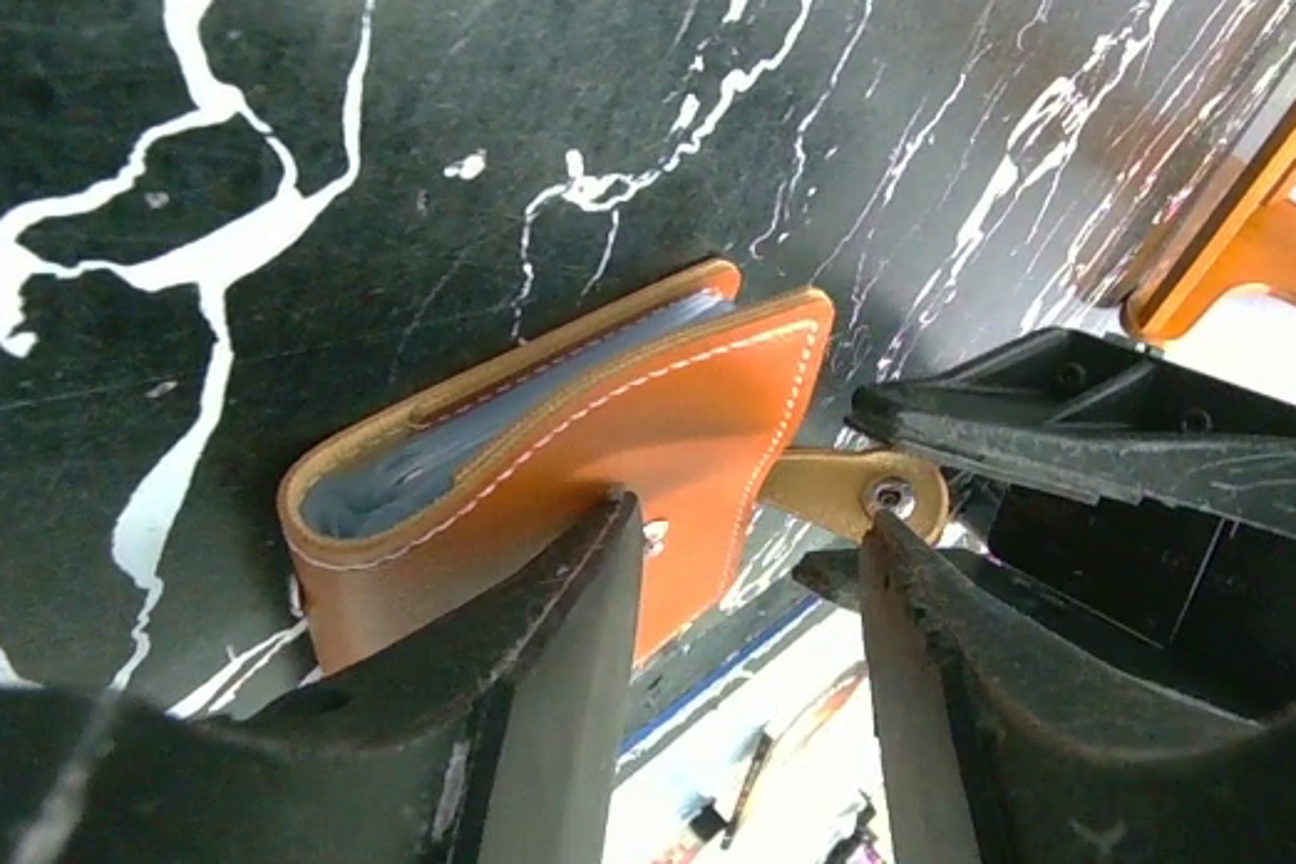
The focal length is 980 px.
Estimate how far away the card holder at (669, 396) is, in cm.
14.3
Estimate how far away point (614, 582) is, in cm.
13.4
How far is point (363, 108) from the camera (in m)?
0.083
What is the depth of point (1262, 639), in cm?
20.6
